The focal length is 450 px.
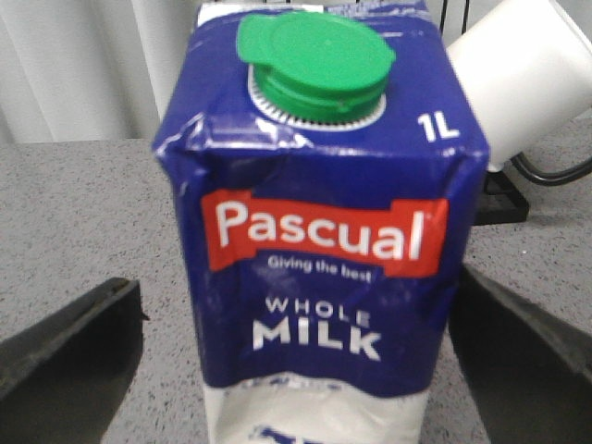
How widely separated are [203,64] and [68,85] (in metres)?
0.406

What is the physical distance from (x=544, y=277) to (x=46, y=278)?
0.354 meters

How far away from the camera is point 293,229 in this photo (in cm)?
10.6

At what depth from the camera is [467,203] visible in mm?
100

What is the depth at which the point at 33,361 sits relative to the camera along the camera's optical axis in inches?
2.59

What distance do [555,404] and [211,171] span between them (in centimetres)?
7.5

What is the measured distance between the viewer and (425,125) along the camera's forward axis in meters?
0.101

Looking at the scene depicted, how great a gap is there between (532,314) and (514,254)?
28.3 centimetres

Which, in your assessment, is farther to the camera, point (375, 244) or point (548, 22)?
point (548, 22)

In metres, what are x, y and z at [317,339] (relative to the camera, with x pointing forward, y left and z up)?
(0.126, -0.006, -0.038)

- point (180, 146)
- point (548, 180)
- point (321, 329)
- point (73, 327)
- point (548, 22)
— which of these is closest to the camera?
point (73, 327)

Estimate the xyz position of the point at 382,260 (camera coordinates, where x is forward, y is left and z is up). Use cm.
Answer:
(10.7, -2.0, -1.4)

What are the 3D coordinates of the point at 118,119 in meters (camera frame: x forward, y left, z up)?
(0.492, 0.192, 0.088)

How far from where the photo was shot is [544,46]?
0.254 m

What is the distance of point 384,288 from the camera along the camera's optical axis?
112 mm

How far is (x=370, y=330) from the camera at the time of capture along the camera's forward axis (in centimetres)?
12.1

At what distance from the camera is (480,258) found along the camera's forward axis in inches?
13.13

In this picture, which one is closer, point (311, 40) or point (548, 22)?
point (311, 40)

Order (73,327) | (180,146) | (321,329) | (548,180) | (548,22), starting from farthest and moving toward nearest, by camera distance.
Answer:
(548,180), (548,22), (321,329), (180,146), (73,327)

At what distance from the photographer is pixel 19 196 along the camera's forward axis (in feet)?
1.374

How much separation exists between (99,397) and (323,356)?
2.57 inches

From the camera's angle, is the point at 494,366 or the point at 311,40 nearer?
the point at 494,366
